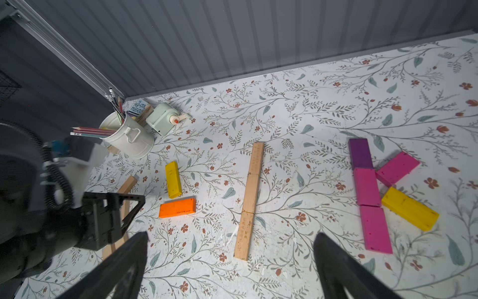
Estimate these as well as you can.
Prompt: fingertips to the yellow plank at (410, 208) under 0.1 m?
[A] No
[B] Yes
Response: [A] No

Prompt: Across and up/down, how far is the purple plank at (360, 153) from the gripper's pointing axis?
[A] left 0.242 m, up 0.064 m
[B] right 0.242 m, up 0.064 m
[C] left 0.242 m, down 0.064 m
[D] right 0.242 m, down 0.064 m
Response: [D] right 0.242 m, down 0.064 m

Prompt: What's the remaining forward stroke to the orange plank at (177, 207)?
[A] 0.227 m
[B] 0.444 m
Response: [A] 0.227 m

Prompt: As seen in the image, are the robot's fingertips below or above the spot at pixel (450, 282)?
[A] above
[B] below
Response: [A] above

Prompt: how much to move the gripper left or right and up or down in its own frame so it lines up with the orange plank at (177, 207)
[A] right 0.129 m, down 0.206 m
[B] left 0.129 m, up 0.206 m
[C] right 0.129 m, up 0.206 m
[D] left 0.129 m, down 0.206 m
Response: [D] left 0.129 m, down 0.206 m

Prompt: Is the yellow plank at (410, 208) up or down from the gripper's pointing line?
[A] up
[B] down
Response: [B] down

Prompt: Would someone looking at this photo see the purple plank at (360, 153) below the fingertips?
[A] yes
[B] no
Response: [B] no

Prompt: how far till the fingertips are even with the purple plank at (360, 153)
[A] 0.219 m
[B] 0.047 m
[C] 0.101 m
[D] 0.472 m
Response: [A] 0.219 m

